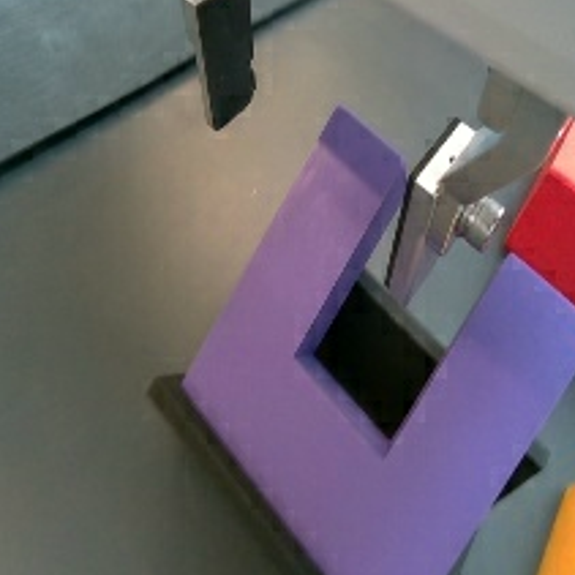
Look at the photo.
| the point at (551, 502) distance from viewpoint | 0.20 m |
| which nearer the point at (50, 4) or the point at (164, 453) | The point at (164, 453) |
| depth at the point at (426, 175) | 0.11 m |
